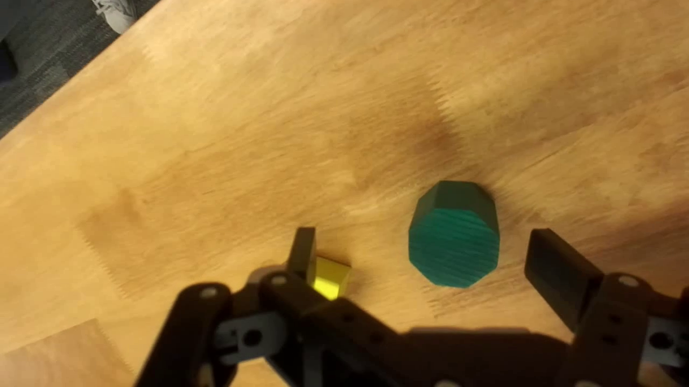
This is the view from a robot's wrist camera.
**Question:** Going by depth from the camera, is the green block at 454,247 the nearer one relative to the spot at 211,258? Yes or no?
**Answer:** Yes

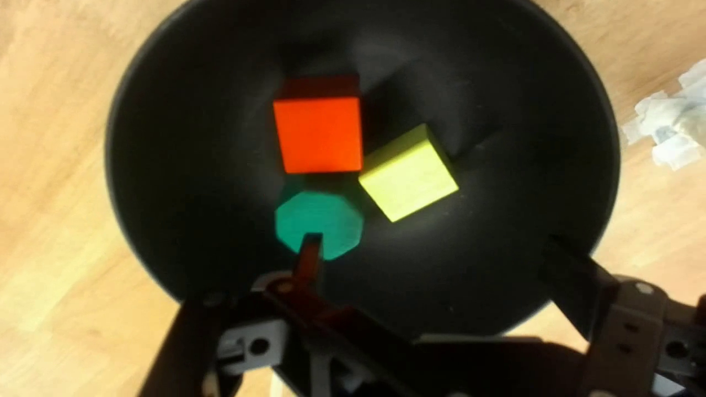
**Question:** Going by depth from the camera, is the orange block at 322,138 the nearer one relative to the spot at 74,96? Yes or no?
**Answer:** Yes

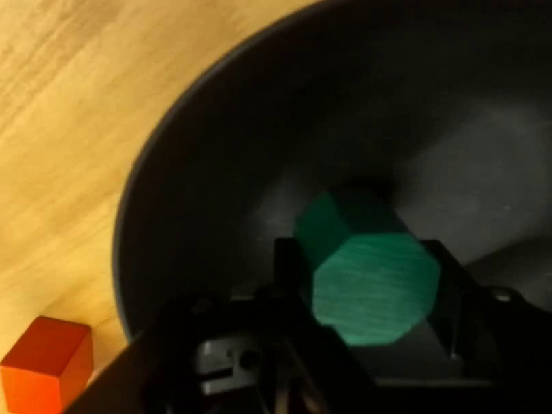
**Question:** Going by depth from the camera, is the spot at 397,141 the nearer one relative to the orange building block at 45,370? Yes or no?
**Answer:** Yes

